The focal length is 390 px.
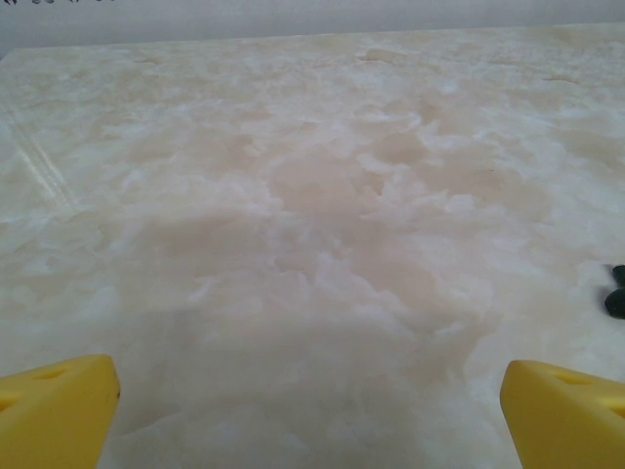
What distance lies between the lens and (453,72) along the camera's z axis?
334mm

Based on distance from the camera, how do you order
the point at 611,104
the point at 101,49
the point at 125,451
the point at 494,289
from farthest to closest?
the point at 101,49, the point at 611,104, the point at 494,289, the point at 125,451

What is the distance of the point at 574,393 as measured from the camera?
7.2 centimetres

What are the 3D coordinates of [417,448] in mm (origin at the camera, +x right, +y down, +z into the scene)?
(42, 79, 142)

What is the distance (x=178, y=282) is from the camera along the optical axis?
19.4 centimetres

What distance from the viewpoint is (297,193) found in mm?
235

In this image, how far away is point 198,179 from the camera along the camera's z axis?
247 millimetres

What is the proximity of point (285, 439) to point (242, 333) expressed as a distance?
4.9cm

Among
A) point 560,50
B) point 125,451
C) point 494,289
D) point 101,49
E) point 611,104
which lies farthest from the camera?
point 101,49

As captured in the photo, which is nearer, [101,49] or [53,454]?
[53,454]

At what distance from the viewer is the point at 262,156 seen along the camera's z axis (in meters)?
0.261

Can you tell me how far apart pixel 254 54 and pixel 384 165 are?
20.1cm

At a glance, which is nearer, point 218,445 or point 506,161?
point 218,445

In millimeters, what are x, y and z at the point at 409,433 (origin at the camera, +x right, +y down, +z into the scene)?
(40, 75, 146)

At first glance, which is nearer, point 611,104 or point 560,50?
point 611,104

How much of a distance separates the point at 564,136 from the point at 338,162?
0.164m

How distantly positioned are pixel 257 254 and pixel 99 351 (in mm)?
86

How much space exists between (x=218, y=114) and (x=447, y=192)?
0.180 meters

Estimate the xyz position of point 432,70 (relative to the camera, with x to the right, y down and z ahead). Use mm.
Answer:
(111, -147, 336)

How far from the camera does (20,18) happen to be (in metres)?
0.382

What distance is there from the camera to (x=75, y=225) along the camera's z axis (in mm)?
223

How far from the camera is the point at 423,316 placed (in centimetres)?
17.8

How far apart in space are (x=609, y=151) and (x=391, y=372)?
0.738 feet
